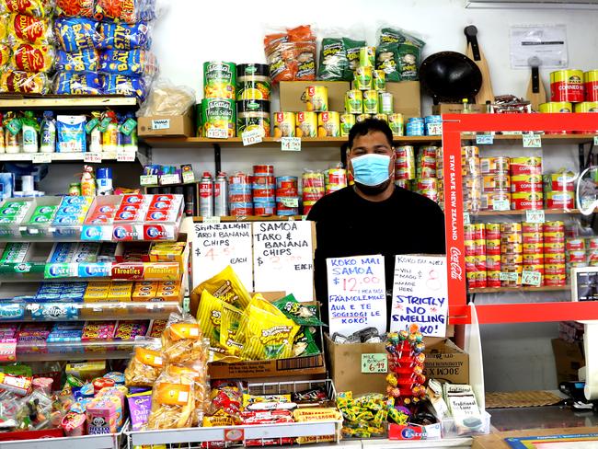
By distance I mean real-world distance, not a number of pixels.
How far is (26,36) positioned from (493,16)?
3.58 m

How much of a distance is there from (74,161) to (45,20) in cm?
97

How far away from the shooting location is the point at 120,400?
5.71 feet

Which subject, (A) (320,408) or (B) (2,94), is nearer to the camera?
(A) (320,408)

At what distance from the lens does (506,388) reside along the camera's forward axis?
3795 mm

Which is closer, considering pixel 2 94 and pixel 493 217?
pixel 493 217

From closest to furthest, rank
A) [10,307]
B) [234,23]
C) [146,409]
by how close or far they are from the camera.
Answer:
[146,409], [10,307], [234,23]

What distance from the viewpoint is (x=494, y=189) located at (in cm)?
281

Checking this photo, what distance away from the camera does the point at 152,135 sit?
13.5ft

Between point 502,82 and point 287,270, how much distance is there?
3489 mm

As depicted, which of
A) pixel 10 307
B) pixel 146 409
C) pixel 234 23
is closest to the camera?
pixel 146 409

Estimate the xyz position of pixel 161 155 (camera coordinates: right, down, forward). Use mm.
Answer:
(-1065, -531, 4758)

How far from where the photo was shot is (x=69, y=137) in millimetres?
4086

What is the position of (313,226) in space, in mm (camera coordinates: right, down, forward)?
(55, 9, 2387)

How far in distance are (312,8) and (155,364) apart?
378 centimetres

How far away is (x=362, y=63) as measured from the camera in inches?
177

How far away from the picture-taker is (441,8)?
500 cm

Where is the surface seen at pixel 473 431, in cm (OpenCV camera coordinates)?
(52, 62, 183)

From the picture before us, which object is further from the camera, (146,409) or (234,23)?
(234,23)

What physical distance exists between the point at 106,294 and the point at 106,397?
473mm

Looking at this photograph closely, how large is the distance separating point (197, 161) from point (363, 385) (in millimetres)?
3141

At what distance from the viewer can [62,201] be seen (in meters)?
2.31

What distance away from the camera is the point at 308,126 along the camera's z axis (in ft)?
14.3
